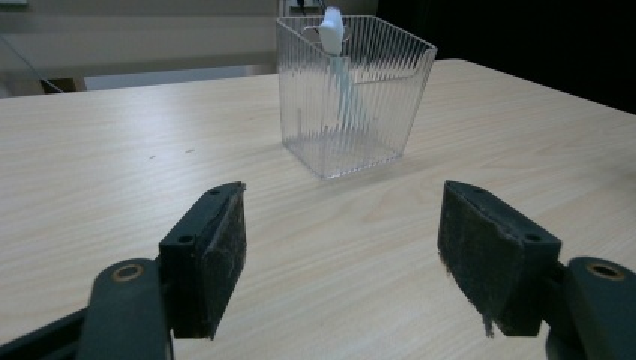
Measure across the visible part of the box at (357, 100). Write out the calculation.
Actual span ≈ 12.6 cm
Edge pixels: (280, 75), (414, 118)
Span in pixels = √((414 − 280)² + (118 − 75)²) = 141 px
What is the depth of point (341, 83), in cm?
23.4
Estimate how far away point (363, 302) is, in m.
0.19
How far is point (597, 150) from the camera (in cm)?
37.6
